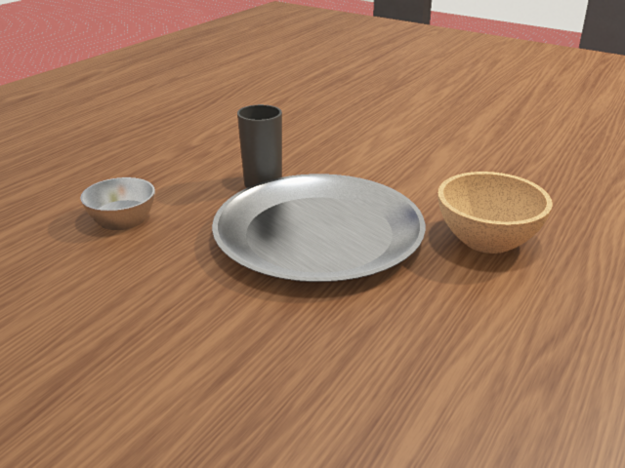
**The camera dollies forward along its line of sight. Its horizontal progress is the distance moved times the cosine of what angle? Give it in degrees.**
about 31°

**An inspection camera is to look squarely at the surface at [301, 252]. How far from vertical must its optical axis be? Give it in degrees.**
about 0°

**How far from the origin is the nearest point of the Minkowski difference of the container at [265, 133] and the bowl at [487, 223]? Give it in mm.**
about 176 mm

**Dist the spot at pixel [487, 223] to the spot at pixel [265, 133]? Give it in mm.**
about 244 mm

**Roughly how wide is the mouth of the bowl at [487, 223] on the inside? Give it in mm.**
about 93 mm

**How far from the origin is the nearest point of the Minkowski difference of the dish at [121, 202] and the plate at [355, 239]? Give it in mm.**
about 63 mm

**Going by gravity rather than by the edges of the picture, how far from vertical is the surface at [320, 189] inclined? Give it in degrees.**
about 67°

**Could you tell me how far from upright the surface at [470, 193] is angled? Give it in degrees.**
about 25°

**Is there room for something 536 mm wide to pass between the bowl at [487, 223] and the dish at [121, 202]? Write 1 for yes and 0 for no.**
0

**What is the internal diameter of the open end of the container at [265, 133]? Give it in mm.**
about 41 mm

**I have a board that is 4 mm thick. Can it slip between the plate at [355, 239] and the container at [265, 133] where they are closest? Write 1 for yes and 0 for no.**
1

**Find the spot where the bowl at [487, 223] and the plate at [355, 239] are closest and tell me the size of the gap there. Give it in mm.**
about 18 mm

